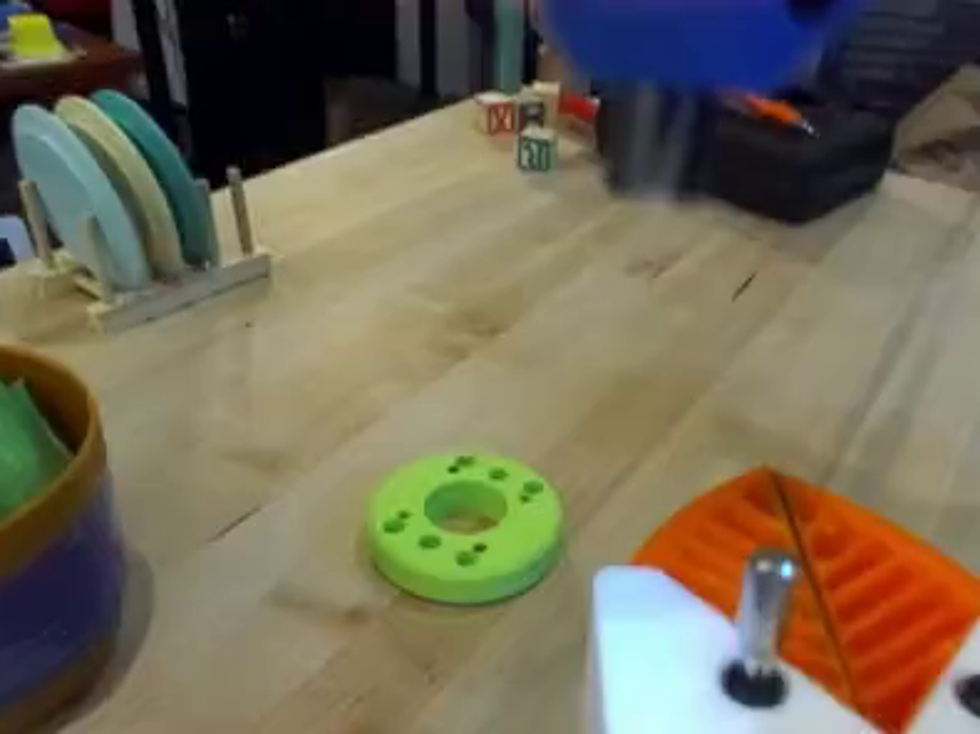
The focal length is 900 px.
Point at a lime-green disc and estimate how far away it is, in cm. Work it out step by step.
Pixel: (467, 509)
Edge pixels: (368, 529), (561, 529)
Size in the image = 561 - 368 = 193 px
Physical size ~ 8.5 cm
Depth = focal length * physical size / size in the image = 900 * 8.5 / 193 = 39.6 cm
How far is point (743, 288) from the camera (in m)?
0.663
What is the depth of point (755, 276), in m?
0.680
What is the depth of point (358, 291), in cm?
61.5
